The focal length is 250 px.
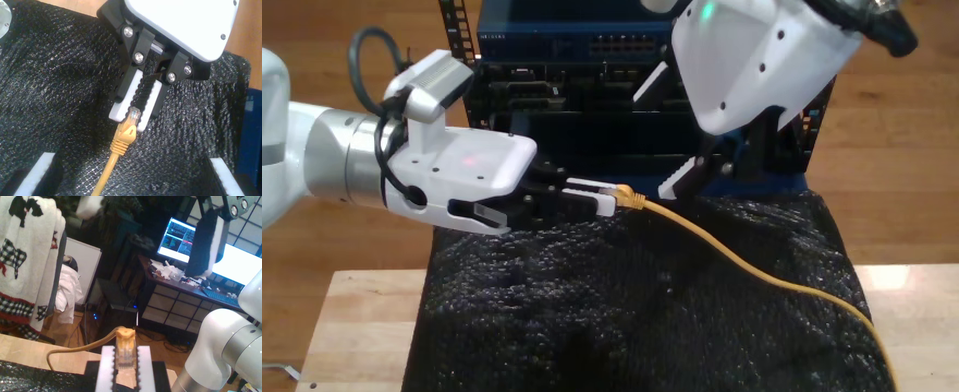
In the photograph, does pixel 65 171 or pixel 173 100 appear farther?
pixel 173 100

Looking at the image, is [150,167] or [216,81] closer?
[150,167]

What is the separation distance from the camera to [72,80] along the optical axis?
1.644 ft

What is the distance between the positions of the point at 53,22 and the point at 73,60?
0.089 metres

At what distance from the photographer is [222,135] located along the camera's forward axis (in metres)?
0.535

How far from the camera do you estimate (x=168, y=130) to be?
1.701 ft

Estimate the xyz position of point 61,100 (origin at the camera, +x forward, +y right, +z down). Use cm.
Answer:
(49.3, -14.4, 0.6)

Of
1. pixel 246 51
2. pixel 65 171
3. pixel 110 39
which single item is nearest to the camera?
pixel 65 171

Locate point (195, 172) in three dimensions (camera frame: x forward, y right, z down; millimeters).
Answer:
(515, 126, 154)

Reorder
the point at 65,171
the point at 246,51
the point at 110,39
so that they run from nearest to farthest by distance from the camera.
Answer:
the point at 65,171 → the point at 110,39 → the point at 246,51

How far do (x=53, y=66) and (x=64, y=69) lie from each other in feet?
0.071

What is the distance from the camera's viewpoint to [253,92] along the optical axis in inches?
22.30

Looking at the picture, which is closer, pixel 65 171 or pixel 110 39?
pixel 65 171

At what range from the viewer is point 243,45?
1.652 metres

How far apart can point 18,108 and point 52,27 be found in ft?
0.572

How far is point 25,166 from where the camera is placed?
1.519 ft

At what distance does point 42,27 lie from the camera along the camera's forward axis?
506 millimetres

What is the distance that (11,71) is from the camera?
19.21 inches

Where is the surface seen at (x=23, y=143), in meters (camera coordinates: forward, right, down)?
(0.472, -0.208, 0.086)

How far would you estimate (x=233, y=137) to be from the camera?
21.20 inches

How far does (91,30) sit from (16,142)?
26.4 cm

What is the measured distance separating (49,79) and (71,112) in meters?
0.079

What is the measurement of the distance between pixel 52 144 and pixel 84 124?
0.070 meters
